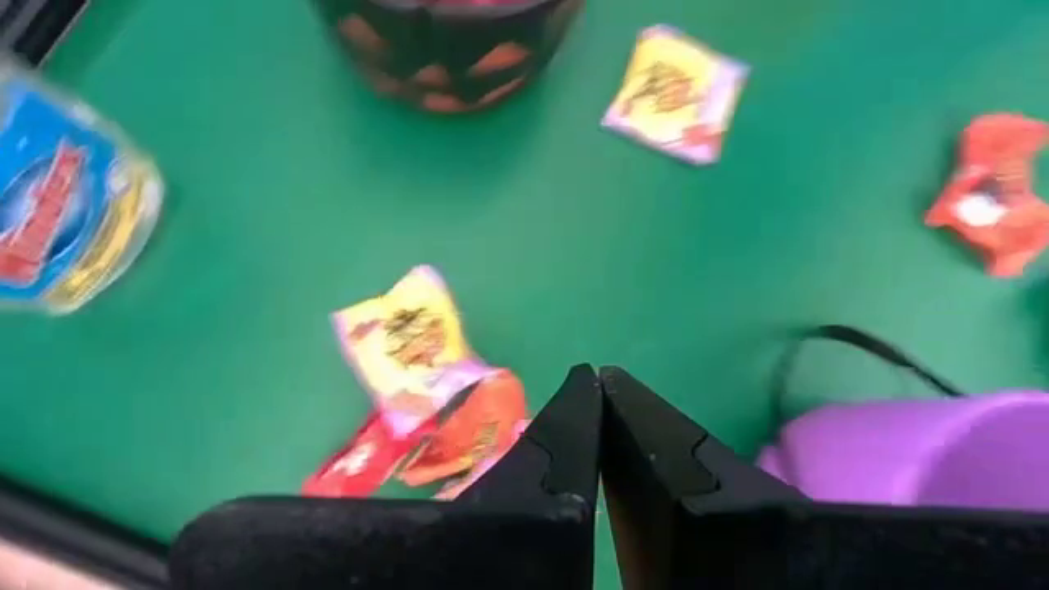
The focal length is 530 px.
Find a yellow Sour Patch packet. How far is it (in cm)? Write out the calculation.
Pixel: (672, 108)
Edges: (626, 72), (730, 117)
Apparent size = sqrt((730 - 626)**2 + (117 - 72)**2) = 113 px
Actual size ~ 8.3 cm
Depth = focal length * actual size / apparent size = 530 * 8.3 / 113 = 38.9 cm
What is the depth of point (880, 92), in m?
0.41
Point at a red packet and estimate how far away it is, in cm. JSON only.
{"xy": [989, 205], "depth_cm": 38.4}
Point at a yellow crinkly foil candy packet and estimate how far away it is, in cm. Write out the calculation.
Pixel: (417, 366)
Edges: (382, 297), (444, 405)
Apparent size = sqrt((444 - 382)**2 + (405 - 297)**2) = 125 px
Actual size ~ 7.4 cm
Depth = focal length * actual size / apparent size = 530 * 7.4 / 125 = 31.4 cm
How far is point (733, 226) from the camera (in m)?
0.38
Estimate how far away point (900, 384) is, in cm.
38.5
